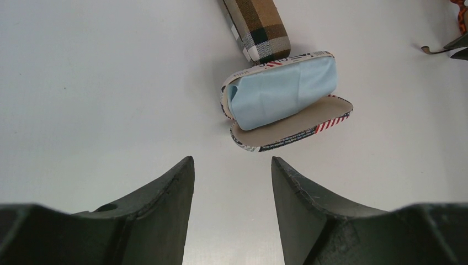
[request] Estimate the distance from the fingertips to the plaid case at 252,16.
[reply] 205 mm
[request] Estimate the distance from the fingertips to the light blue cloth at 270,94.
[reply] 156 mm
